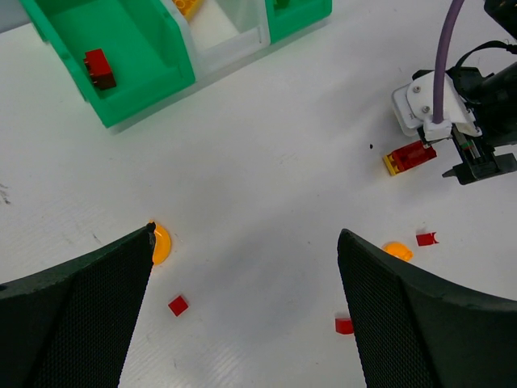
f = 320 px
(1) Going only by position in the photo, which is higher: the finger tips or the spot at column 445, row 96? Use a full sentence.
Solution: The spot at column 445, row 96 is higher in the photo.
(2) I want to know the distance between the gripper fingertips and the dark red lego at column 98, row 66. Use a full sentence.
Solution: The separation between the fingertips and the dark red lego at column 98, row 66 measures 31.4 cm.
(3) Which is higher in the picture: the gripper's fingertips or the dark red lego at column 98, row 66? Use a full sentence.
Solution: The dark red lego at column 98, row 66 is higher in the picture.
